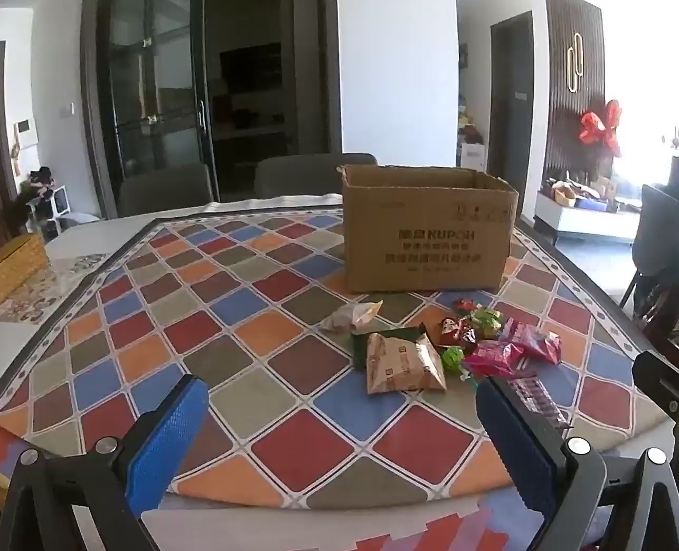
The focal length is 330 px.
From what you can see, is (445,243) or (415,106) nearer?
(445,243)

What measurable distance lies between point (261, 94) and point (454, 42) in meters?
2.064

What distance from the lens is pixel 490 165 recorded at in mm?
3354

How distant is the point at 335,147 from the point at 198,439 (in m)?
1.519

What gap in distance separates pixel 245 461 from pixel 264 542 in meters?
0.076

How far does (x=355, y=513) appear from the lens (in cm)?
19.2

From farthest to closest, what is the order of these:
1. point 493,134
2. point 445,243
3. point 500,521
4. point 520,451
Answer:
point 493,134 → point 445,243 → point 500,521 → point 520,451

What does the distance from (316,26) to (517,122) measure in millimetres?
2420

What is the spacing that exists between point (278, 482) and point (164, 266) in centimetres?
48.1

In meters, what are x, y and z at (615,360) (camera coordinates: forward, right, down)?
(0.293, 0.354, 0.105)

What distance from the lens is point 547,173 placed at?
226.6cm

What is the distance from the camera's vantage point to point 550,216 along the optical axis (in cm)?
216.9

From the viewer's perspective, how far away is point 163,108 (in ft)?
4.952

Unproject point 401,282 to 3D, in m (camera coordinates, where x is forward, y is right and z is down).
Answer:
(0.441, 0.085, 0.010)

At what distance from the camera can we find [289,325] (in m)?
0.397

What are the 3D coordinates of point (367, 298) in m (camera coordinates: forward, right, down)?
(0.443, 0.038, 0.031)

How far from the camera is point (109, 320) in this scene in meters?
0.408

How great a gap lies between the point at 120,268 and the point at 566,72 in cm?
308.5

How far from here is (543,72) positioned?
191.3cm

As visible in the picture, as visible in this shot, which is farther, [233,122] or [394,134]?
[233,122]

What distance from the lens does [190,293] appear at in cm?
46.9

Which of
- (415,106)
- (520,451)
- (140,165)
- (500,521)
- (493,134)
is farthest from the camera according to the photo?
(493,134)

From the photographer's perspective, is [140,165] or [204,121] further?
[140,165]
